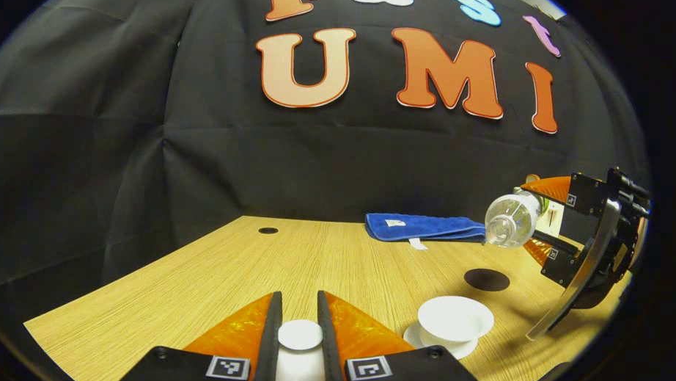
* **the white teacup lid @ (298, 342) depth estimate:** 87 millimetres
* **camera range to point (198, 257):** 398 millimetres
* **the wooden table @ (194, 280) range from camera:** 308 millimetres
